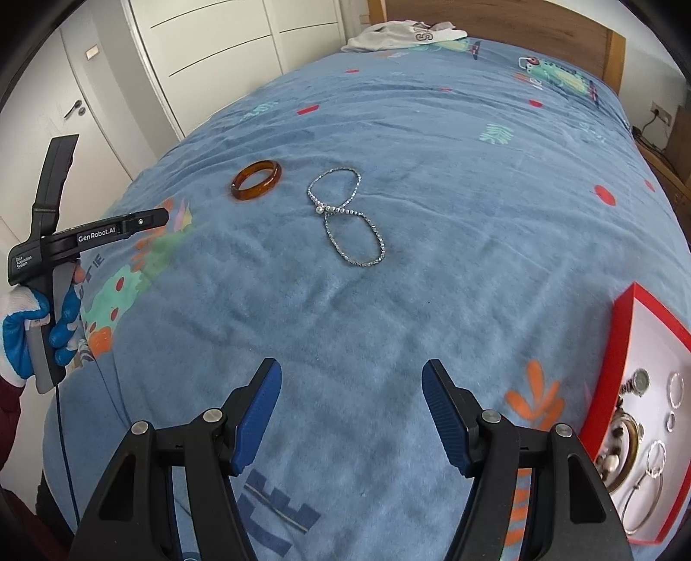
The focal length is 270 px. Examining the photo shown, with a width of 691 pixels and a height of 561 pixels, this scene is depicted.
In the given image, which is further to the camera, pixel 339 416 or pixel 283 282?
pixel 283 282

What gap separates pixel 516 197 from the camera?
24.3 centimetres

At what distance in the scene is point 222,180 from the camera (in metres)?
0.342

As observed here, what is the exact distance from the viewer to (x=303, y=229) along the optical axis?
0.849 ft

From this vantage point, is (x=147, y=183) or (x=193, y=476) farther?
(x=147, y=183)

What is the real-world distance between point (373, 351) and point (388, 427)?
55 millimetres

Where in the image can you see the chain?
(345,215)

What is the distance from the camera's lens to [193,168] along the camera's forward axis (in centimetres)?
39.5

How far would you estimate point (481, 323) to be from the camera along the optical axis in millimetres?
182

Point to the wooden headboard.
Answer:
[518, 17]

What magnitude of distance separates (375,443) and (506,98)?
0.720 meters

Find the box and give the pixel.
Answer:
[622,345]

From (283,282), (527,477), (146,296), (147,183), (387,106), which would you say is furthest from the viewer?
(147,183)

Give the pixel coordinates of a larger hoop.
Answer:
(648, 500)

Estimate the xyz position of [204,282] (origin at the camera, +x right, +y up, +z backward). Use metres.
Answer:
(-0.156, 0.014, -0.254)

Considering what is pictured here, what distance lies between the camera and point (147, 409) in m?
0.187

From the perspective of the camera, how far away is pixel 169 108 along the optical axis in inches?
28.25

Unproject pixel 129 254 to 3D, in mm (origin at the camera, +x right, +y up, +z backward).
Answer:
(-367, 66, -323)

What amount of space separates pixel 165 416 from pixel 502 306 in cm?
30.8

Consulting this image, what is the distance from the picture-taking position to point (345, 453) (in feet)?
0.506

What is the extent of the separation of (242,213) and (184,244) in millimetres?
89
